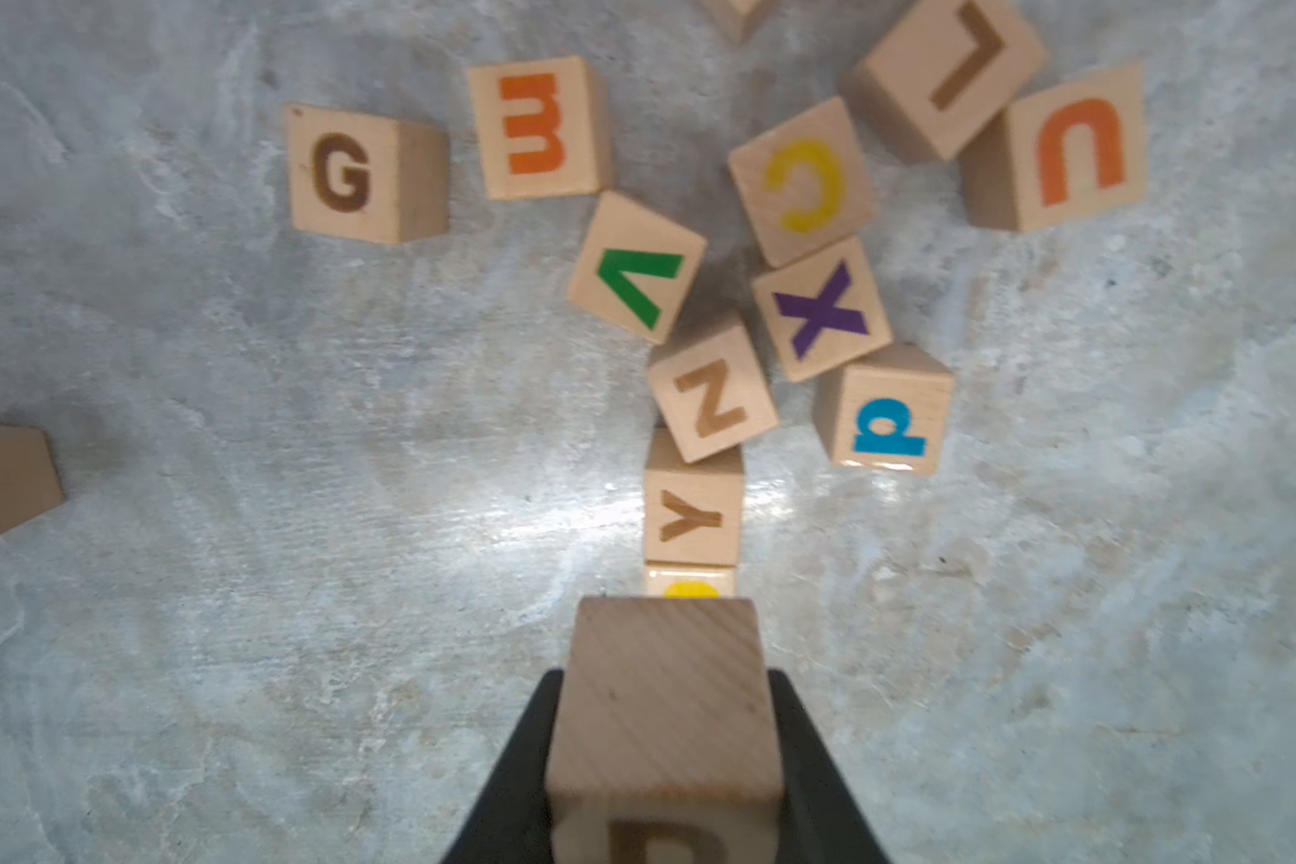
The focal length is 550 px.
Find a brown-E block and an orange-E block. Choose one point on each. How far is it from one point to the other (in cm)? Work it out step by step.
Brown-E block: pixel (666, 780), depth ≈ 7.0 cm
Orange-E block: pixel (540, 106), depth ≈ 13.6 cm
Gap across the image ≈ 11.5 cm
Depth gap = 13.6 − 7.0 = 6.6 cm
Straight-line distance = √(gap across the image² + depth gap²) = √(11.5² + 6.6²) = 13.3 cm
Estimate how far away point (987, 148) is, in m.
0.14
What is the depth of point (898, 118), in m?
0.14
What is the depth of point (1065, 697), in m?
0.21
